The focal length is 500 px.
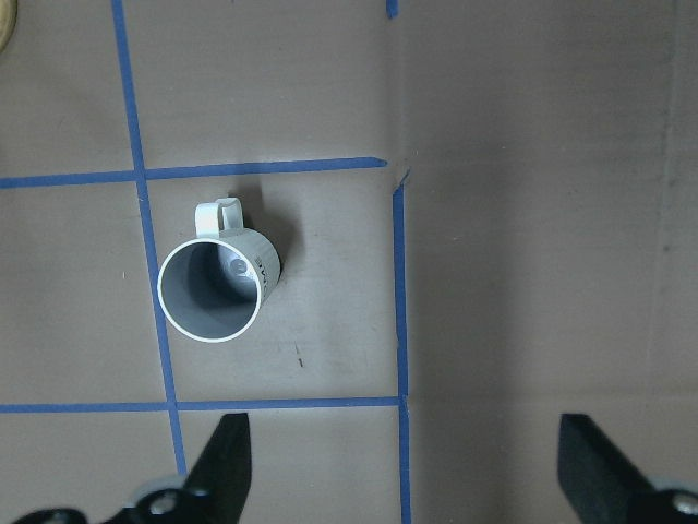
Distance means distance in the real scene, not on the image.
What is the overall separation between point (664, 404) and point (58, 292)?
24.18 inches

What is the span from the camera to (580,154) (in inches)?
17.79

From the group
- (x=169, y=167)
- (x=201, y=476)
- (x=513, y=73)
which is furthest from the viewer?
(x=169, y=167)

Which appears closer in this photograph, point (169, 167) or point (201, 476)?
point (201, 476)

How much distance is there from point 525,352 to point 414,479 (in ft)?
0.58

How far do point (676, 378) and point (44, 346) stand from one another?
0.64 metres

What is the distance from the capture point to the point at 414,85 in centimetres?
44.6

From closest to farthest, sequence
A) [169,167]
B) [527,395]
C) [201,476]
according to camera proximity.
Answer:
[201,476] < [169,167] < [527,395]

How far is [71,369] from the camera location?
1.712 feet

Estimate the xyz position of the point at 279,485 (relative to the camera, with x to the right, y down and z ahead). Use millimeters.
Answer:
(-79, 240, 540)

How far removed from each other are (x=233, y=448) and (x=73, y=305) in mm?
452

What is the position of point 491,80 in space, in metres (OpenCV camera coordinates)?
(0.121, -0.158, 0.442)

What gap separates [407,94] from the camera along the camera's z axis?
17.65 inches

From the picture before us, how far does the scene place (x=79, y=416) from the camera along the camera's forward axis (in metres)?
0.53

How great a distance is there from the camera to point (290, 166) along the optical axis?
46.7 centimetres

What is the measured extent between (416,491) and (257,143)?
15.36 inches

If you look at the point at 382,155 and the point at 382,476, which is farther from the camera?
the point at 382,476

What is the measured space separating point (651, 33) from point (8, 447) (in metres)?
0.75

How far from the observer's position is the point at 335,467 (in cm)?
53.2

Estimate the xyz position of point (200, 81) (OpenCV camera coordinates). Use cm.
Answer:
(-13.8, -16.2, 45.4)

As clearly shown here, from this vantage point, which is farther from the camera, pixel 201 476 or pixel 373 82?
pixel 373 82

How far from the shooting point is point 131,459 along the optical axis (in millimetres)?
540

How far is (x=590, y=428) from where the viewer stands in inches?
5.28
